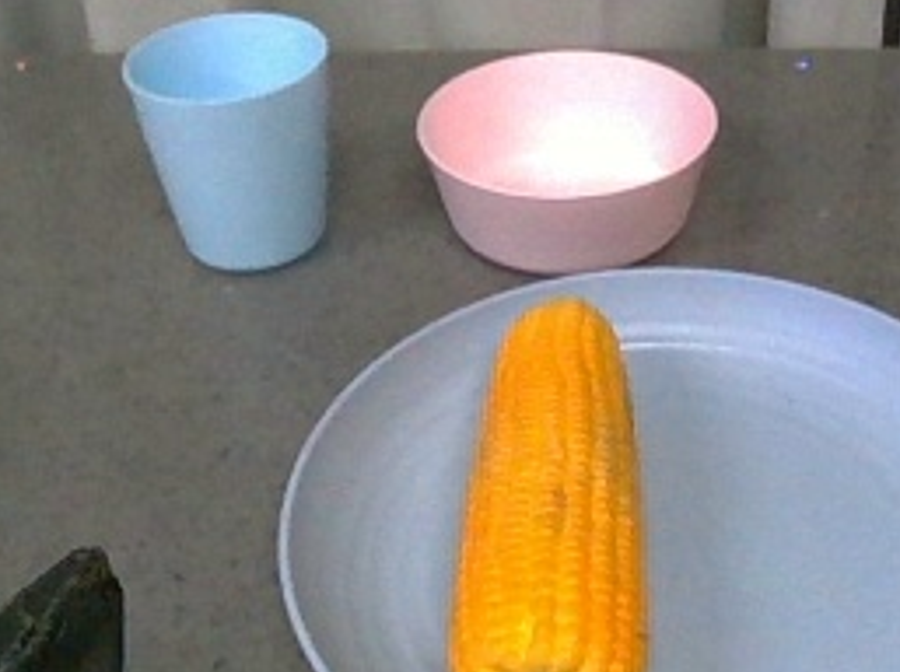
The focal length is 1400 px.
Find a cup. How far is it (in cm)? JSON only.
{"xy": [239, 183], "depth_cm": 51.6}
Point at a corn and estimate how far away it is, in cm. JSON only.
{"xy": [551, 586], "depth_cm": 34.6}
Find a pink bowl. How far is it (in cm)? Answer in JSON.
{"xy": [565, 155], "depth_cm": 59.8}
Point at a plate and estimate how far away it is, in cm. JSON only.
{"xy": [863, 516], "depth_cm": 42.2}
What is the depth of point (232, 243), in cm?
53.4
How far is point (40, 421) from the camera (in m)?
0.472
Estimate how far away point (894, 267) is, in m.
0.542
